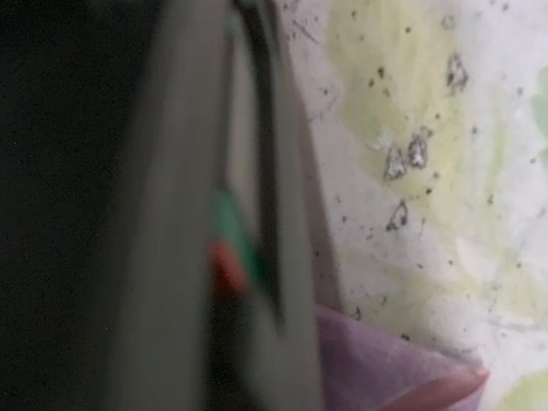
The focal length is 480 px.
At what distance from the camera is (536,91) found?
8.2cm

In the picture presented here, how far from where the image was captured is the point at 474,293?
0.087 m

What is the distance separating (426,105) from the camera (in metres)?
0.095

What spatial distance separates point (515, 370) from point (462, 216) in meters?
0.029

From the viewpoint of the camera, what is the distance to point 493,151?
0.282 feet

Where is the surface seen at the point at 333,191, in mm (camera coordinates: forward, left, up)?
(108, -14, 3)

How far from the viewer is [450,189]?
0.091m

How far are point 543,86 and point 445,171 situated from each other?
0.023m

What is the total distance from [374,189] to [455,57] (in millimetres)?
29

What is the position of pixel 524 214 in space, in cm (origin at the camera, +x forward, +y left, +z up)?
(8.2, -4.6, -0.1)

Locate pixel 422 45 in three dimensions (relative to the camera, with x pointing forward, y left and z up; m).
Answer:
(0.096, -0.030, 0.030)

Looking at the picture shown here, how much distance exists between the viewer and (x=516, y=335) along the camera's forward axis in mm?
81

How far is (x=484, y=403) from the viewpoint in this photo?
0.085 m

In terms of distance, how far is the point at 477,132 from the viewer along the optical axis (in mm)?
88

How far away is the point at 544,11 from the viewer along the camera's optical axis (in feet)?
0.268
